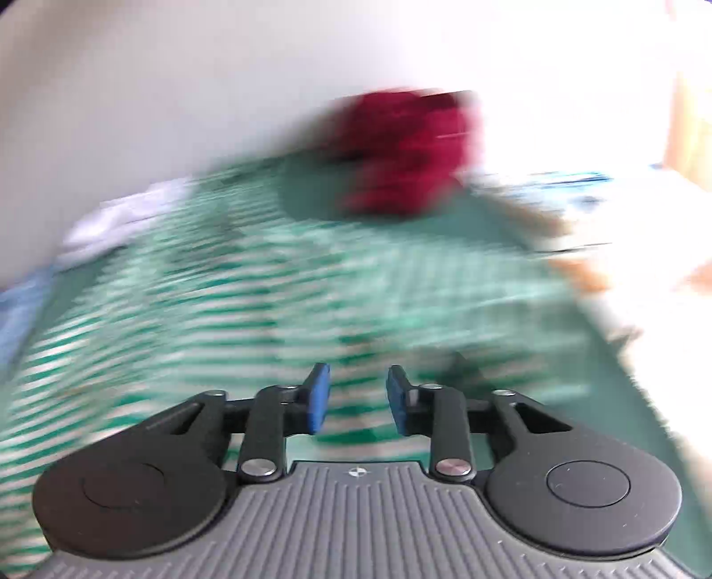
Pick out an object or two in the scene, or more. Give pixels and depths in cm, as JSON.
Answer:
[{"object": "shirt", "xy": [223, 285], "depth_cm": 30.1}, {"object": "red garment", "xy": [405, 152], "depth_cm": 41.4}]

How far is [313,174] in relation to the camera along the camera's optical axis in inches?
18.98

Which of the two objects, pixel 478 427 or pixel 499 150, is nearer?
pixel 478 427

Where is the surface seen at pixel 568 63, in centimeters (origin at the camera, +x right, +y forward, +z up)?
(51.8, 55.1, 56.6)

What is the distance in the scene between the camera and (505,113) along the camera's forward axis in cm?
64.0

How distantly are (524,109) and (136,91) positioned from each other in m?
0.869

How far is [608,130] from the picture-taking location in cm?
67.5

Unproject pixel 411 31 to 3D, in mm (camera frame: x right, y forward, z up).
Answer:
(102, 505, 518)

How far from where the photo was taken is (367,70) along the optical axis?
1.821ft

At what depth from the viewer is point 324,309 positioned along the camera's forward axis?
263 mm

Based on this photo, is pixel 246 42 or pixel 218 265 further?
pixel 246 42

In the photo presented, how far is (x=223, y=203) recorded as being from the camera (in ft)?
1.499

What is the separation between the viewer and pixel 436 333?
22.6 cm

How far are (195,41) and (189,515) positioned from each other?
72.2 cm

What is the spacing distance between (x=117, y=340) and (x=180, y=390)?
0.119 m

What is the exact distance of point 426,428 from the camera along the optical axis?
0.299 feet

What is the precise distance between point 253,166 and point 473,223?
16.45 inches

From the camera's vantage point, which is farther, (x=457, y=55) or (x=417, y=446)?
(x=457, y=55)
